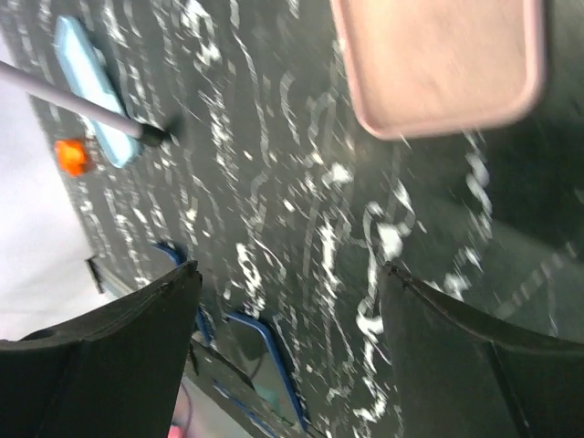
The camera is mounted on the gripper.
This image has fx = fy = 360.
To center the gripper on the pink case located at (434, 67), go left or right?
right
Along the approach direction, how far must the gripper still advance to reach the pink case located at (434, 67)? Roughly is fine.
around 7 centimetres
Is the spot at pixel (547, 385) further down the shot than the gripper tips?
yes
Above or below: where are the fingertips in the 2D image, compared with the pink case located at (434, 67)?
below
